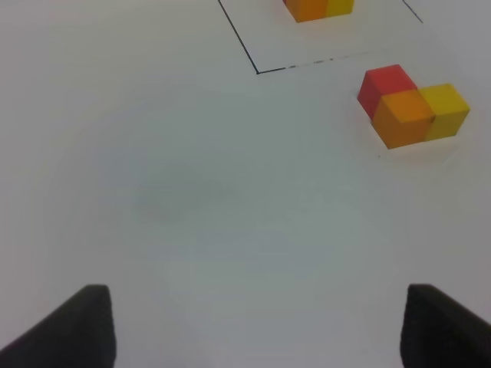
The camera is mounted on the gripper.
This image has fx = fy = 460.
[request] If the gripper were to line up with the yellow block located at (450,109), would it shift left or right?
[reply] Aligning the TCP with the yellow block located at (450,109) requires a shift to the right.
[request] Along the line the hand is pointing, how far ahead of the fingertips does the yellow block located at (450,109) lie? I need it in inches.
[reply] Along the tool axis, the yellow block located at (450,109) sits beyond the tool tip by 13.4 in.
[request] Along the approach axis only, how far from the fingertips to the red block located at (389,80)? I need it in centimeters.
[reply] Measured along the approach axis, the fingertips are short of the red block located at (389,80) by 38.0 cm.
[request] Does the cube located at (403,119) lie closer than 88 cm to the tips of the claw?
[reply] Yes.
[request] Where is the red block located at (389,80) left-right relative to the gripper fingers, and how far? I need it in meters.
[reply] Compared with the fingertips, the red block located at (389,80) sits off to the side by 0.141 m right.
